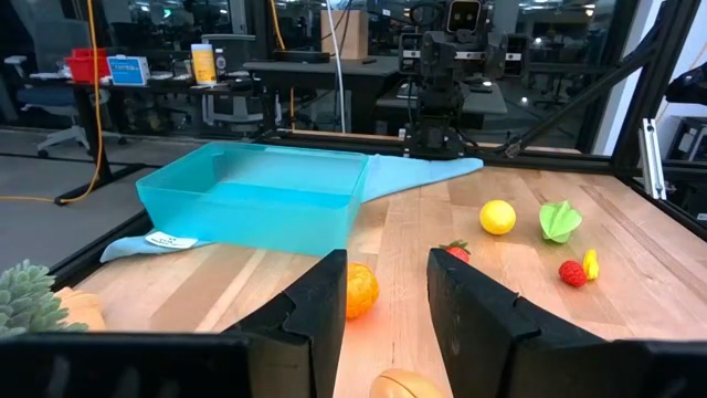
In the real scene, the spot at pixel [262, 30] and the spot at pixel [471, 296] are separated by 1.187 m, point to point.
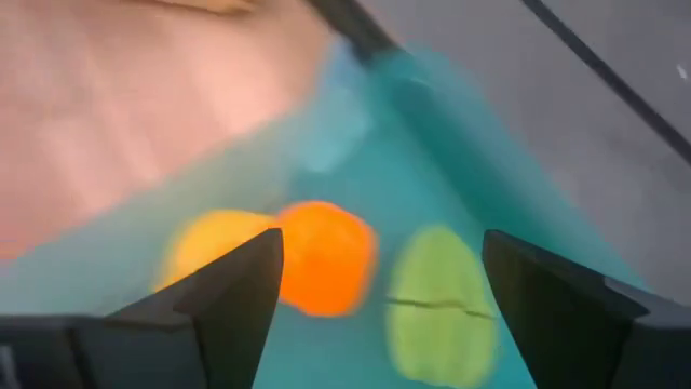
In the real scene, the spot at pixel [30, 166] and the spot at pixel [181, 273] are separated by 0.127 m, point to point.
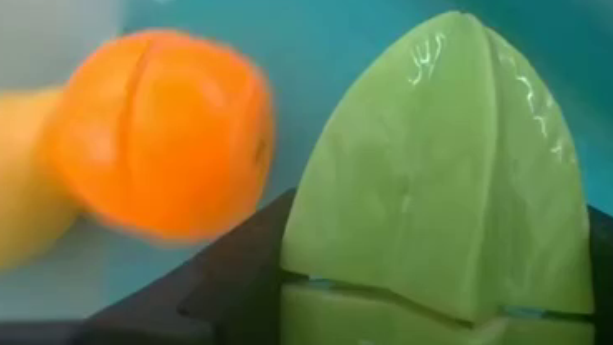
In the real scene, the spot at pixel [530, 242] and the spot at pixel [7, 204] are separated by 0.124 m, point to point.
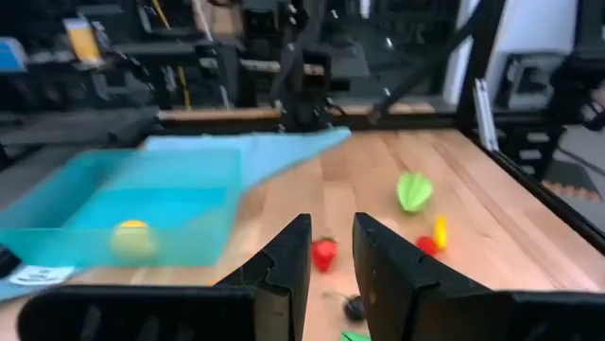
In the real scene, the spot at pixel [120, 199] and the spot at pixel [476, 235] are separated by 0.520 m, point to point.
